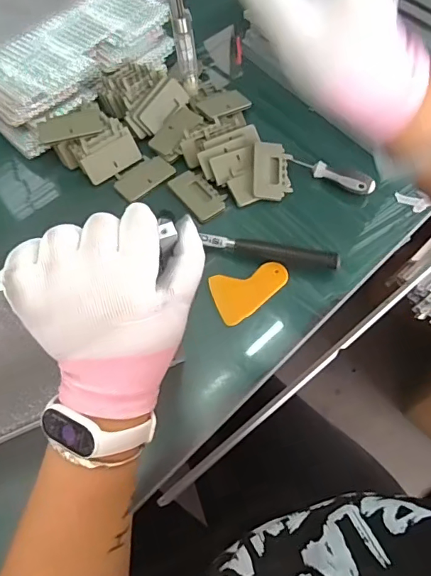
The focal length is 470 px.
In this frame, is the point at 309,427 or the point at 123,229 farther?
the point at 309,427

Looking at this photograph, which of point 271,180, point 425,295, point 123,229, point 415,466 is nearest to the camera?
point 123,229

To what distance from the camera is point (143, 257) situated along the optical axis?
27.5cm

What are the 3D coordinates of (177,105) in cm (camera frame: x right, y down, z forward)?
(-5.9, -28.0, 70.5)

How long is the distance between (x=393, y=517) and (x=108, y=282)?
0.22 m

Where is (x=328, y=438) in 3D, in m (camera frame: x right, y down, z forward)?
(0.166, 0.221, 0.694)

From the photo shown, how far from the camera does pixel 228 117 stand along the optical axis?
2.358ft

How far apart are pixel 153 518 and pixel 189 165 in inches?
20.76

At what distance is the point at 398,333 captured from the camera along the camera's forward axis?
4.808ft

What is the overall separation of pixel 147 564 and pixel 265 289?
43.7cm

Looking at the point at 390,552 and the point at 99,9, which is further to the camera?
the point at 99,9

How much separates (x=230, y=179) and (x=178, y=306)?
40.3cm

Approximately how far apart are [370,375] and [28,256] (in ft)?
4.62

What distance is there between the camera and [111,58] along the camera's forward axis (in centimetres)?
70.8

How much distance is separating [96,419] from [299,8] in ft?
0.87

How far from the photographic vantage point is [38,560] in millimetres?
311

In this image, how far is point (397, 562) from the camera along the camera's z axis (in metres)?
0.27

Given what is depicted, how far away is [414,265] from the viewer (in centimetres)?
78.5

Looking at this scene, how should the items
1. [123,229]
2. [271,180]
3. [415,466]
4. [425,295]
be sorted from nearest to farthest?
[123,229], [271,180], [425,295], [415,466]

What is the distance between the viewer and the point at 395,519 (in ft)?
0.92

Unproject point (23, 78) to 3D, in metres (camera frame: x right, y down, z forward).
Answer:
(-0.264, -0.289, 0.629)

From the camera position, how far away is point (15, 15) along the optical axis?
2.337ft

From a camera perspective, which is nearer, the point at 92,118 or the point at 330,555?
the point at 330,555
